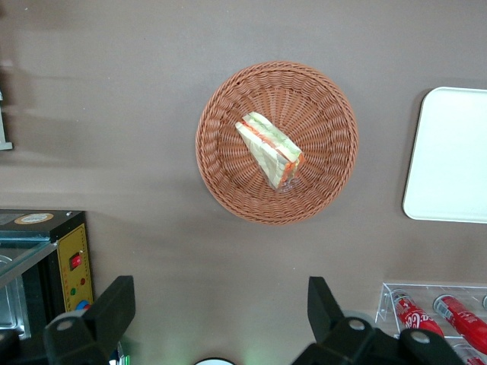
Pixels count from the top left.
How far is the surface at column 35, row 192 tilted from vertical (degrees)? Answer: 90
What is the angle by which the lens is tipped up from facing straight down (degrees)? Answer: 12
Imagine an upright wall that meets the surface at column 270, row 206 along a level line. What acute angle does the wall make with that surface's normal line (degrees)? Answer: 51
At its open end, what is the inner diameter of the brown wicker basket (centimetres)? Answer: 27.4
